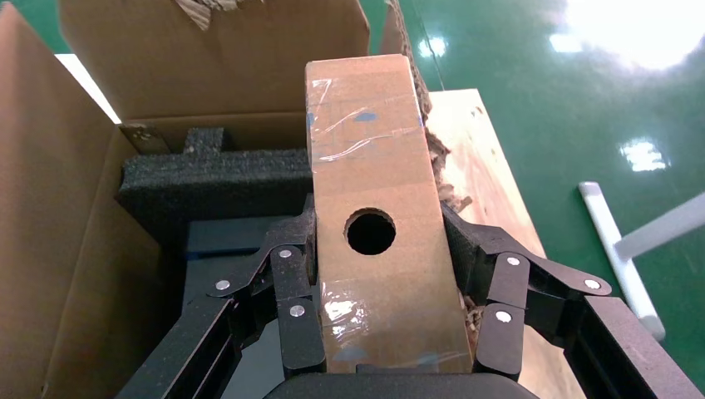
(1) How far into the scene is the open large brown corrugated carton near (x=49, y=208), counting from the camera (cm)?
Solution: 32.8 centimeters
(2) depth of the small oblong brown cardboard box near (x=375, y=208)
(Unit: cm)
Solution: 14.4 centimeters
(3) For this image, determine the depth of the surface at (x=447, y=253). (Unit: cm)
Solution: 13.7 centimeters
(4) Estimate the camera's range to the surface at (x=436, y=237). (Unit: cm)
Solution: 13.9 centimeters
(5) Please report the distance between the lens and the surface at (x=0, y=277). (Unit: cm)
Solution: 26.9 centimeters
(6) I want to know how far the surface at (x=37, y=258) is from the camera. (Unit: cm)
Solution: 30.8 centimeters
